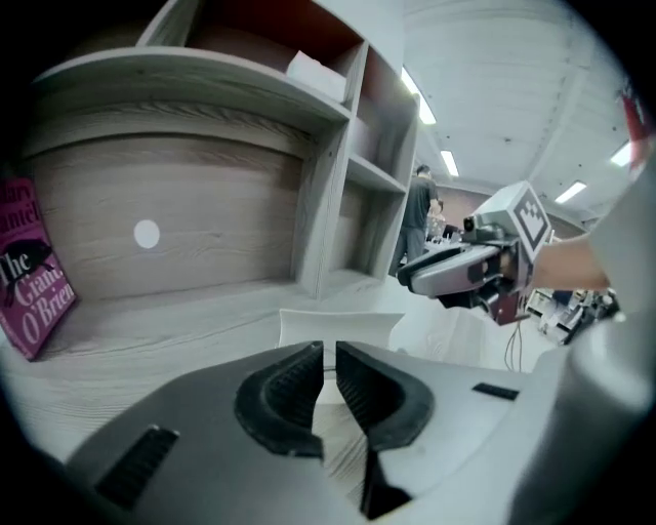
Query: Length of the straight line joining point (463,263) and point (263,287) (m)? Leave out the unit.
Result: 0.333
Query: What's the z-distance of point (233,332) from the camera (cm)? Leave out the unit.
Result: 18.8
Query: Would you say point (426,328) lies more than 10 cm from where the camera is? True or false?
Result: True
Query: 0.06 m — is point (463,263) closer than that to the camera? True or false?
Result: False
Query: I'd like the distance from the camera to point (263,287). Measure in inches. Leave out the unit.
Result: 12.3
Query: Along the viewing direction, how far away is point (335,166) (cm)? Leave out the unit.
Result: 23.7
